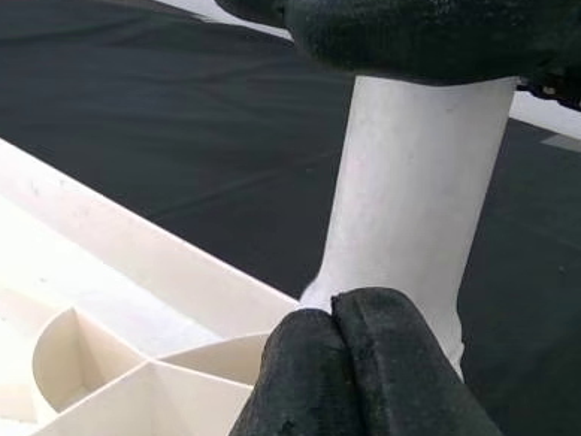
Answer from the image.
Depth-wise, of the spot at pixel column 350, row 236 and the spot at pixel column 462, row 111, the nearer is the spot at pixel column 462, row 111.
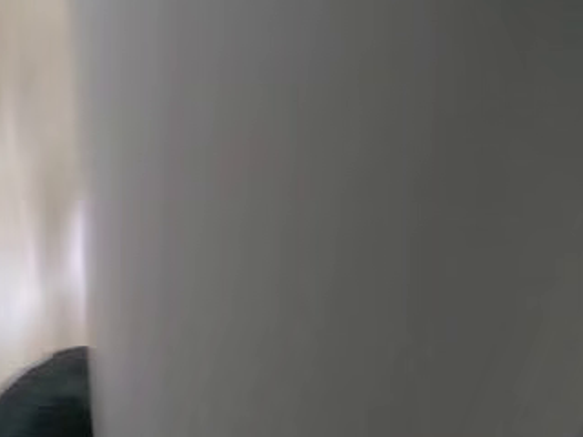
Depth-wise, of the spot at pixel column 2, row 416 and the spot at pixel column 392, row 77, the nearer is the spot at pixel column 392, row 77.
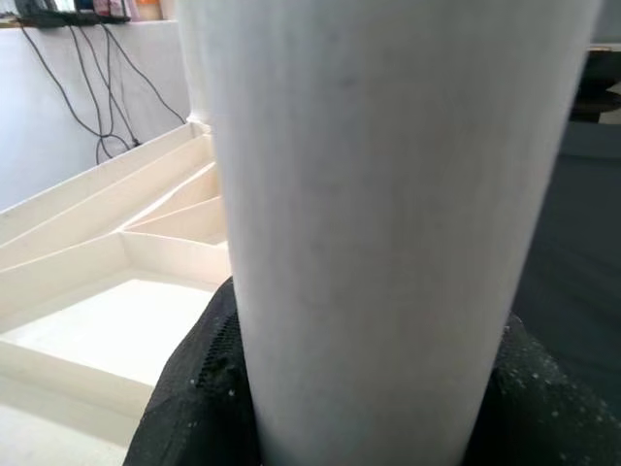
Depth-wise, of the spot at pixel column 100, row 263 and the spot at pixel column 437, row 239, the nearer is the spot at pixel column 437, row 239.
